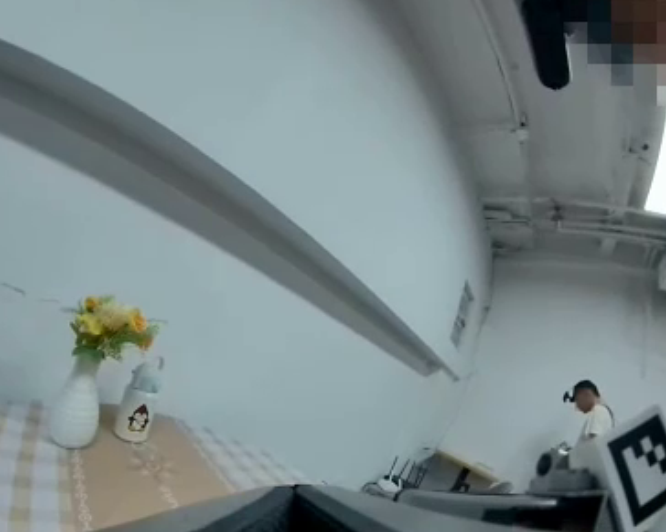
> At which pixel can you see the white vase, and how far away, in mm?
(75, 410), 323 millimeters
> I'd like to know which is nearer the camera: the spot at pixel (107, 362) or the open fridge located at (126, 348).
Can't see any open fridge
